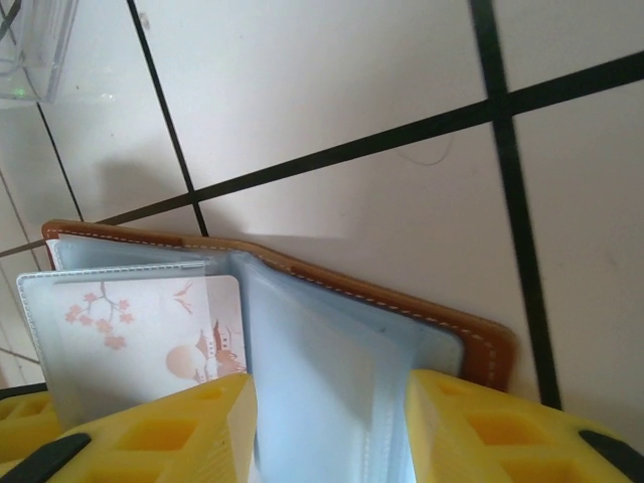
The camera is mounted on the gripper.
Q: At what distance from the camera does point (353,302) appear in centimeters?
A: 9.4
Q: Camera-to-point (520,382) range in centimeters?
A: 8.4
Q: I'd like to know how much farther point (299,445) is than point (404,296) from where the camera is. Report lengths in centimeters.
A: 2.4
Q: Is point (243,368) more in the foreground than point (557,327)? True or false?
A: False.
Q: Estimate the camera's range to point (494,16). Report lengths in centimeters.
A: 6.7
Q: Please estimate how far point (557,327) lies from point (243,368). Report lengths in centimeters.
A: 9.0
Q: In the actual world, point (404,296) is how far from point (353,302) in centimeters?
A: 1.2
